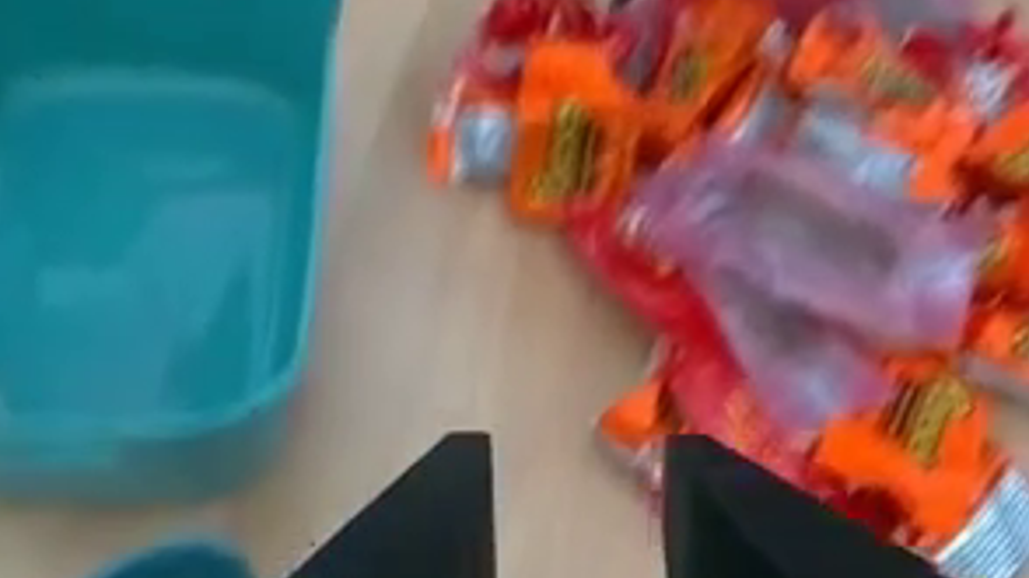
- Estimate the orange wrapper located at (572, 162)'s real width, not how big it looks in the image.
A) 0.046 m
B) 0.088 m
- A
